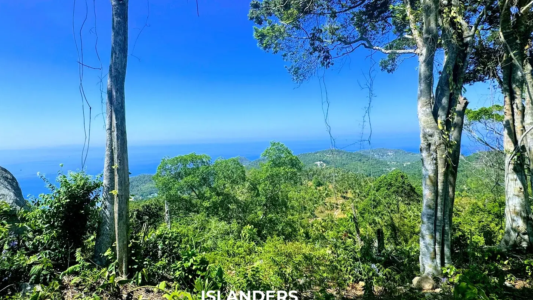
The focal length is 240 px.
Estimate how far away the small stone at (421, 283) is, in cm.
403.1
